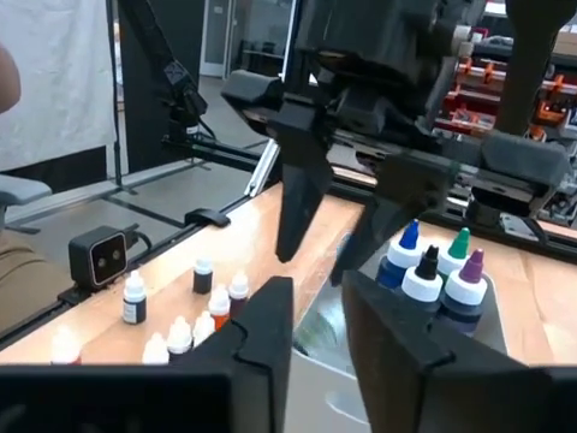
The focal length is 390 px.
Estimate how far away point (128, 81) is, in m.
2.469
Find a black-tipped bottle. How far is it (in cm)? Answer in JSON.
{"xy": [421, 283], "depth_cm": 28.5}
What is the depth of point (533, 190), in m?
0.171
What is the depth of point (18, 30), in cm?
178.2
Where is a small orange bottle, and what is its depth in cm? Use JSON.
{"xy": [219, 306], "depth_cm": 32.8}
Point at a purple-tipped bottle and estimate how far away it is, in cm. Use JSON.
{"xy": [464, 294], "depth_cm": 28.6}
